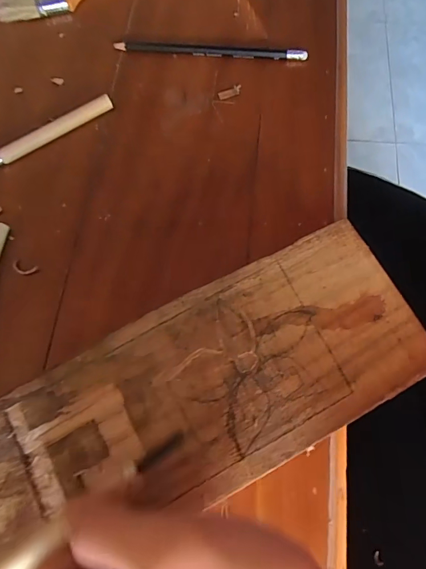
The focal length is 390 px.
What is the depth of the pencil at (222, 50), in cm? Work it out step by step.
Opposite edges: (113, 46), (308, 55)
Actual size parallel to the image plane ≈ 17.8 cm
Size in pixels = √((308 - 113)² + (55 - 46)²) = 195 px
Distance from the camera = focal length × actual size / size in pixels = 390 × 17.8 / 195 = 35.6 cm
